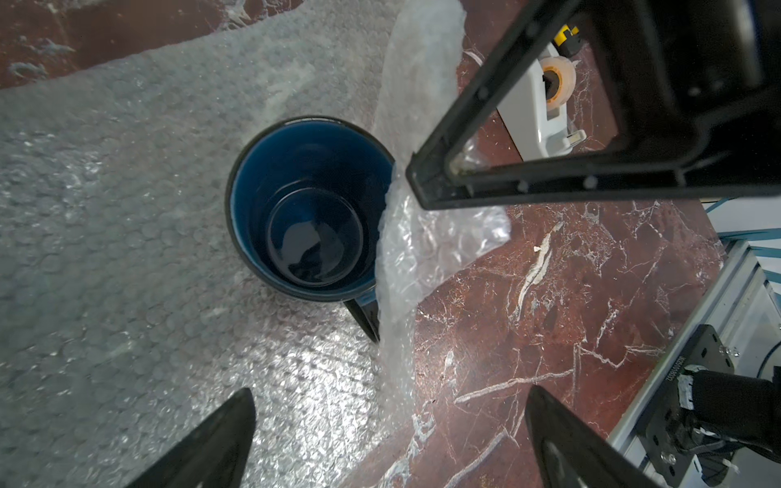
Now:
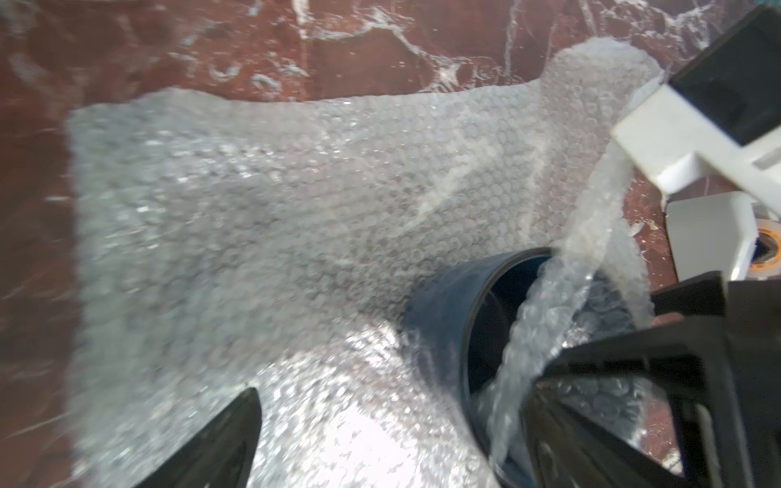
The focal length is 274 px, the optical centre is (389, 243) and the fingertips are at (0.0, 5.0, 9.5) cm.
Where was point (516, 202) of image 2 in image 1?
[340, 111]
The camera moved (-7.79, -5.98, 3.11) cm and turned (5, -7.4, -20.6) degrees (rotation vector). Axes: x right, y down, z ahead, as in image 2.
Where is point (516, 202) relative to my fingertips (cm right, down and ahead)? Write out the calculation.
Match in image 1: (340, 111)
Lens distortion: small
Without the rotation = (340, 111) rotated by (-5, 7.4, 20.6) degrees = (419, 137)
Parallax in x = 419 - 516 = -97 px
Pixels from centre = 419 - 389 = 30 px
Depth = (focal length · move right - pixels from centre · move ahead) / parallax = (274 · (-7.79) - 30 · 3.11) / (-97) = (-2134.46 - 93.3) / (-97) = -2227.76 / (-97) = 23.0 cm
Right of the camera ≈ 10.6 cm
Down from the camera ≈ -3.2 cm
Offset = (right, down, depth) - fingertips = (10.6, -3.2, 23.0) - (0.0, 5.0, 9.5) = (10.6, -8.2, 13.5) cm
Between the fingers? no
